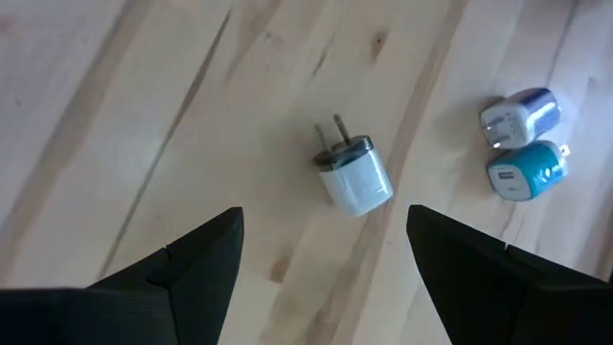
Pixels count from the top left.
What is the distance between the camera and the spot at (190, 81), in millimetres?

158

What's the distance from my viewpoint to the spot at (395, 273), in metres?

0.199

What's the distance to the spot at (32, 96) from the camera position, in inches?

5.4

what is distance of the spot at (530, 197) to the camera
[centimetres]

19.8

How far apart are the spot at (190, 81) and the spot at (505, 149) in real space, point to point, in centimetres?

21.2

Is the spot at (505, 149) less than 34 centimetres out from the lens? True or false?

true

